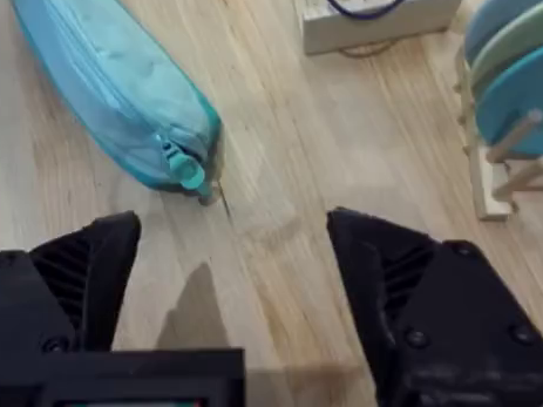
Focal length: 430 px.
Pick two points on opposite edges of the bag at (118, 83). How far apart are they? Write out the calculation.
Actual size ≈ 8.0 cm
Endpoints: (79, 118), (161, 46)
Size in pixels = sqrt((161 - 79)^2 + (118 - 46)^2) = 109 px
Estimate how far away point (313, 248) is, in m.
0.294
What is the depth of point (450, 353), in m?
0.103
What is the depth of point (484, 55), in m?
0.237
